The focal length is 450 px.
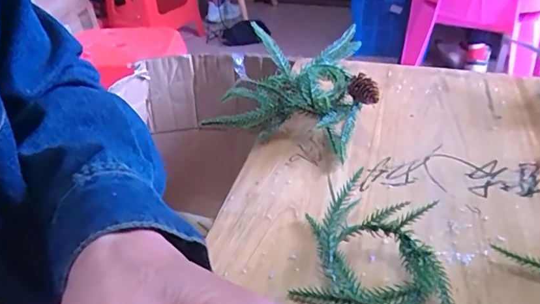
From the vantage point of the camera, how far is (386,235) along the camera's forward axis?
0.939 feet

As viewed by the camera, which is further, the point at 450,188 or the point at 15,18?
the point at 450,188

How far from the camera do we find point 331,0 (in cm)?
256.7

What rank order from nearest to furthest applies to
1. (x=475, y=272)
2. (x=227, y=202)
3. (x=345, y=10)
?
(x=475, y=272)
(x=227, y=202)
(x=345, y=10)

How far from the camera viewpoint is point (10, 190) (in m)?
0.21

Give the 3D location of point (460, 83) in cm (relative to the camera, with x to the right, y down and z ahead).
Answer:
(19.6, -7.0, 46.9)

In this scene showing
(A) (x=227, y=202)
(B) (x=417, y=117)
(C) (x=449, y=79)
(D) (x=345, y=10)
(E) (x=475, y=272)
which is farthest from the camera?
(D) (x=345, y=10)

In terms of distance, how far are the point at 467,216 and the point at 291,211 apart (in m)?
0.12

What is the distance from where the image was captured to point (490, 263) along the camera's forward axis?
0.29 metres

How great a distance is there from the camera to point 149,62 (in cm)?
111.1

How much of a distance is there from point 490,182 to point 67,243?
0.30 meters

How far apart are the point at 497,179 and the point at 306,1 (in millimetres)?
2612

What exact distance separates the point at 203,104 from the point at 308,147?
0.85 meters

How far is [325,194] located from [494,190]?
125mm

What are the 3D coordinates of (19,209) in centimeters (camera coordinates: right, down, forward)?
(-12.4, 2.9, 22.6)

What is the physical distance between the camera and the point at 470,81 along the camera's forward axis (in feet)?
1.53

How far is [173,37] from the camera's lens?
54.13 inches

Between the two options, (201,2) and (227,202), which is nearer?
(227,202)

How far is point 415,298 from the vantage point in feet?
0.83

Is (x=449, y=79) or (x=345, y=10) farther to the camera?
(x=345, y=10)

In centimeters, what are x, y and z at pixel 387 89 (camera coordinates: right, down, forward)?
(12.2, -6.4, 46.9)

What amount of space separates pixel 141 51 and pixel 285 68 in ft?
3.78

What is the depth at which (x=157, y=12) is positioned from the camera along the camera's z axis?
2.23 metres
